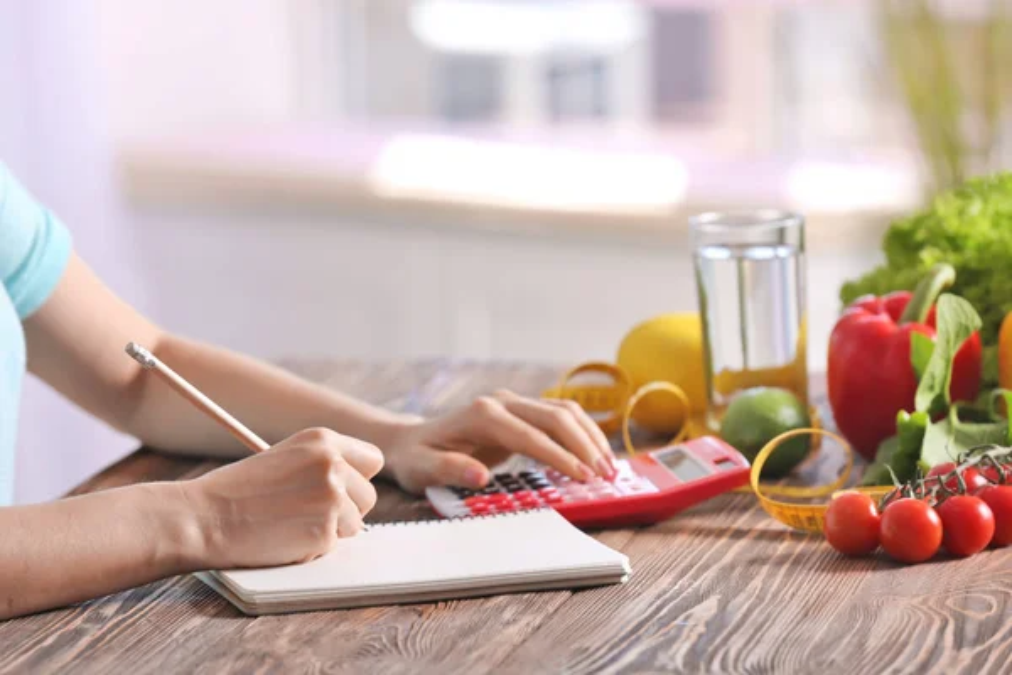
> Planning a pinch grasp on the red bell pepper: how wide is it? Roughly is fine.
Approximately 8 centimeters
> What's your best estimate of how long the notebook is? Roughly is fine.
Approximately 19 centimeters
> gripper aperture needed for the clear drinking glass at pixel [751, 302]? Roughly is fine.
Approximately 6 centimeters
